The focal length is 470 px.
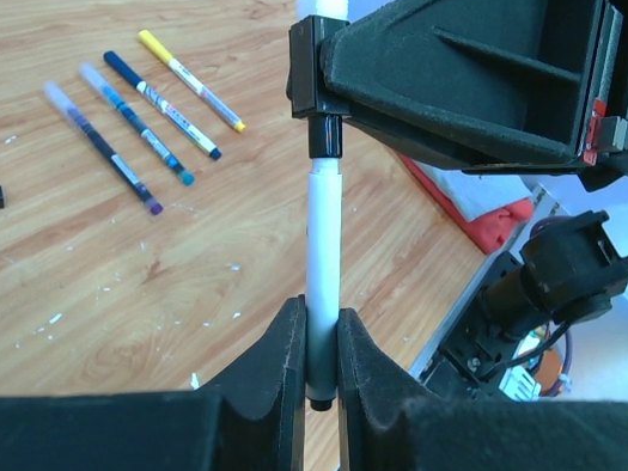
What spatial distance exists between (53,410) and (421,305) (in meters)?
0.456

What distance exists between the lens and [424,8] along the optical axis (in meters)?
0.120

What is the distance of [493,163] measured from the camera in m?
0.158

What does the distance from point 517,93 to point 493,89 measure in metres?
0.011

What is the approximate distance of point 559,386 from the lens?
0.493 metres

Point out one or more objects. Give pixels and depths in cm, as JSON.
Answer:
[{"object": "pen", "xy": [321, 240], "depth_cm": 12.2}, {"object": "cap", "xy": [323, 134], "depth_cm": 12.0}]

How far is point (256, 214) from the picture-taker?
43.3 cm

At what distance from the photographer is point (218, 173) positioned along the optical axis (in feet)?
1.435

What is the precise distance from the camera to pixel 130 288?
34.1cm

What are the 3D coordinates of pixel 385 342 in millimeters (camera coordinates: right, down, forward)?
(65, 98, 420)

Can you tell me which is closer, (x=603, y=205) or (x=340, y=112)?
(x=340, y=112)

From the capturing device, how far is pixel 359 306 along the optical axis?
429 mm

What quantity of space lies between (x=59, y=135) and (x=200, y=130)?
0.123 meters

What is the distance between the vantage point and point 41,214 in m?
0.340

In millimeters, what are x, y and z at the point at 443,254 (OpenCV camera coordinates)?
(147, 21, 526)

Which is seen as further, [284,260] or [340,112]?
[284,260]

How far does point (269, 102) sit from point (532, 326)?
36.8 cm

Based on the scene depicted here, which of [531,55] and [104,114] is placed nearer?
[531,55]
